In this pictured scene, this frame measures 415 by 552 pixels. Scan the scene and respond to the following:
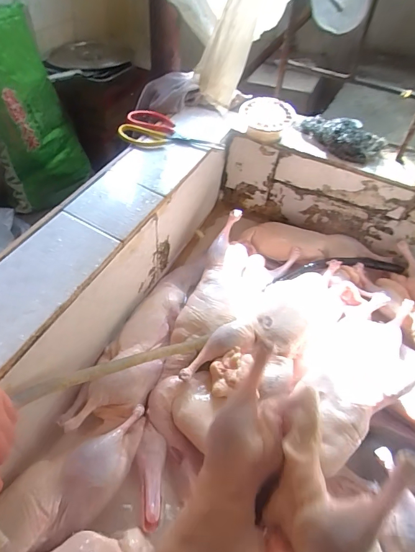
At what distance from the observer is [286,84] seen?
116.9 centimetres

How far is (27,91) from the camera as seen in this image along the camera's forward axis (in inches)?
42.97

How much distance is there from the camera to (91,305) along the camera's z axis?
47.0 cm

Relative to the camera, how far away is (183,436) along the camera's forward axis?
1.650 feet

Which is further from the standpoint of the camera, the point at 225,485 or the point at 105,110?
the point at 105,110

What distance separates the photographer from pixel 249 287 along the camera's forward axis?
646mm

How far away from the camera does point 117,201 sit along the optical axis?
0.529 m

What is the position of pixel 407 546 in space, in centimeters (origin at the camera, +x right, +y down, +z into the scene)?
(23.1, 31.2, 42.4)

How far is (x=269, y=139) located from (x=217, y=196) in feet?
0.597

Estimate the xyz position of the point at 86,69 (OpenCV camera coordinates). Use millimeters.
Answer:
(-402, -688, 1223)

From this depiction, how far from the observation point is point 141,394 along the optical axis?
0.511 m

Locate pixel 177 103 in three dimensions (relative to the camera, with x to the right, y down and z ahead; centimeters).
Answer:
(-5.6, -31.8, 67.7)

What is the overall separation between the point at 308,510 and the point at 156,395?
266 mm

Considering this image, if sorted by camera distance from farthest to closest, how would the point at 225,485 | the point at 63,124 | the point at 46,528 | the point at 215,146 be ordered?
the point at 63,124, the point at 215,146, the point at 46,528, the point at 225,485

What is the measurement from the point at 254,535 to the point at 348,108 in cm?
103.6

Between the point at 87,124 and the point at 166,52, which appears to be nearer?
the point at 166,52

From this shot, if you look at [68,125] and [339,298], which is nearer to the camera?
[339,298]

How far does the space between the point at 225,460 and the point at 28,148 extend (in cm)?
116.5

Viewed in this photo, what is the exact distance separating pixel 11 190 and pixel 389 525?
1.374m

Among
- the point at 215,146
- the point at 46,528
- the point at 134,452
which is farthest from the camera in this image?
the point at 215,146

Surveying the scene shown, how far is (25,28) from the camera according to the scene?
1039mm

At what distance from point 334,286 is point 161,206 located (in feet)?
1.116

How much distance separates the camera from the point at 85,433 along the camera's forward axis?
0.495m
